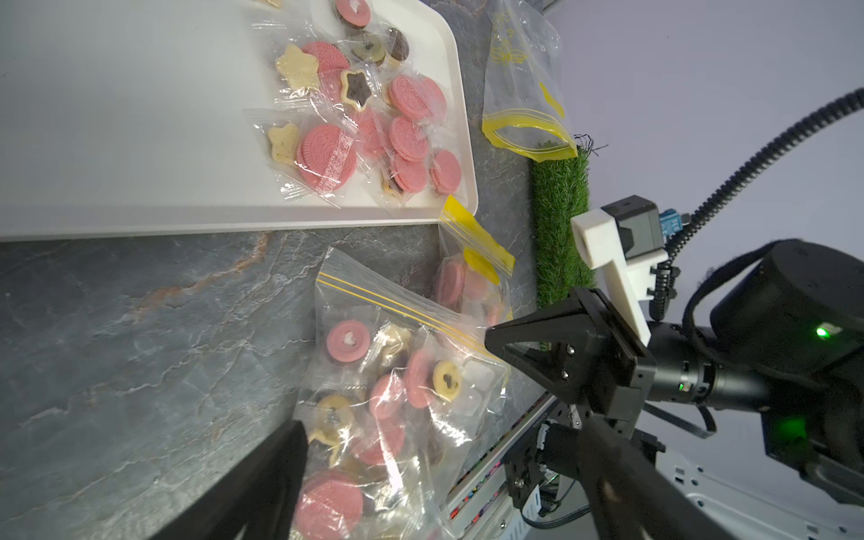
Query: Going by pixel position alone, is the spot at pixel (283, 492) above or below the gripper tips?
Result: Below
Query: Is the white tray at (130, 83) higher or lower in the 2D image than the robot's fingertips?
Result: Higher
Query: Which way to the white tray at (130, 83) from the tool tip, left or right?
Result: Left
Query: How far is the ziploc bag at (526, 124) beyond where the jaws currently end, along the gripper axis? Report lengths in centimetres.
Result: 39 cm
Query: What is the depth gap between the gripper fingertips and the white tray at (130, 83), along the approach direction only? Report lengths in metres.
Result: 0.14 m
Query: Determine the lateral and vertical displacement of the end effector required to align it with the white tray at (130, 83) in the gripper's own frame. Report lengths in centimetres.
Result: 18 cm to the left and 10 cm up
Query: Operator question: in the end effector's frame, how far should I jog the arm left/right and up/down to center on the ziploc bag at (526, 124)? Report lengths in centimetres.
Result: 12 cm to the right and 6 cm up
